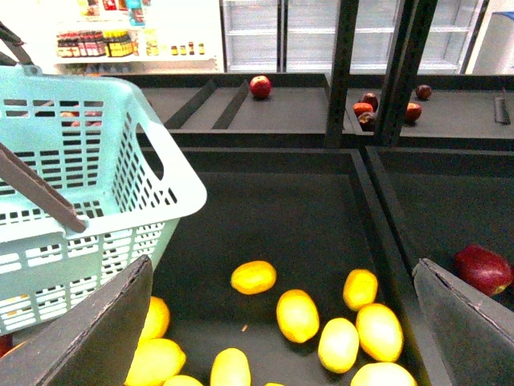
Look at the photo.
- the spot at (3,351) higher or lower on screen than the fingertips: Lower.
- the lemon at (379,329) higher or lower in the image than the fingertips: Lower.
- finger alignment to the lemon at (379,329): Right by 0.170 m; down by 0.331 m.
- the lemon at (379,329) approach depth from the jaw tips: 0.231 m.
